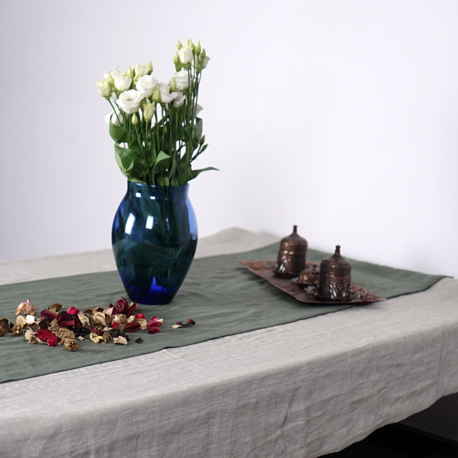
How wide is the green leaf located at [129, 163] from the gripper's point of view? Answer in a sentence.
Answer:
The real-world width of the green leaf located at [129, 163] is close to 0.04 m.
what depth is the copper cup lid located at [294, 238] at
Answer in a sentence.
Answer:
From where the picture was taken, the copper cup lid located at [294, 238] is about 1.57 m away.
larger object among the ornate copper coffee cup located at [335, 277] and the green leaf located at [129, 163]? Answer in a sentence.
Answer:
Between the ornate copper coffee cup located at [335, 277] and the green leaf located at [129, 163], the physically larger object is the ornate copper coffee cup.
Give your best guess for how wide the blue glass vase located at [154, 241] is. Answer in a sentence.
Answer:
From the image, the width of the blue glass vase located at [154, 241] is estimated at 0.14 m.
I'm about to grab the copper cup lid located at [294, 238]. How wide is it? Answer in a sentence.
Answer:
The real width of the copper cup lid located at [294, 238] is roughly 0.05 m.
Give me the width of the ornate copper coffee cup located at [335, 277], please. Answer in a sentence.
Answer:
The span of the ornate copper coffee cup located at [335, 277] from edge to edge is 0.05 m.
